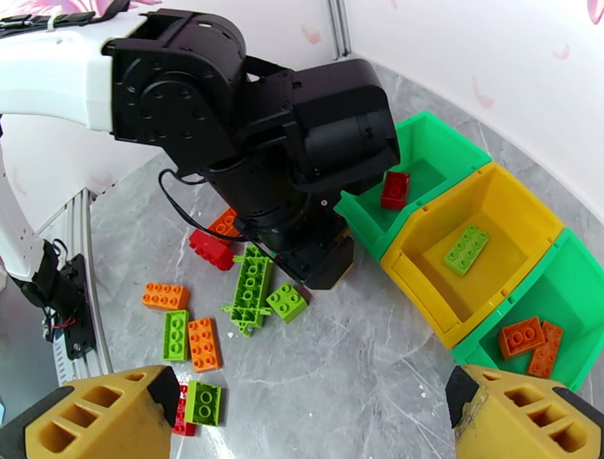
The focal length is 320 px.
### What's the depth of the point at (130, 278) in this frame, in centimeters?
about 41.9 centimeters

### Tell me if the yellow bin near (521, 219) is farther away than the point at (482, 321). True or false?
true

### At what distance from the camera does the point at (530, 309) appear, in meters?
about 0.285 meters

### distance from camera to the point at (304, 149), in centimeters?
about 17.0 centimeters

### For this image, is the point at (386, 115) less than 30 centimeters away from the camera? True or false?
true

